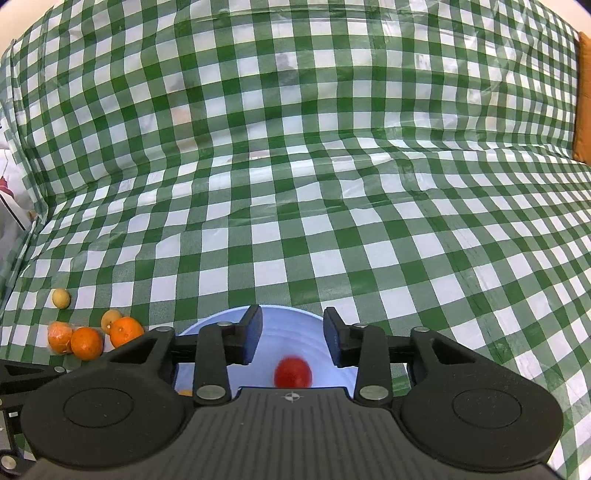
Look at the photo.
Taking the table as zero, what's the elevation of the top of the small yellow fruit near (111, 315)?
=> 0.6 inches
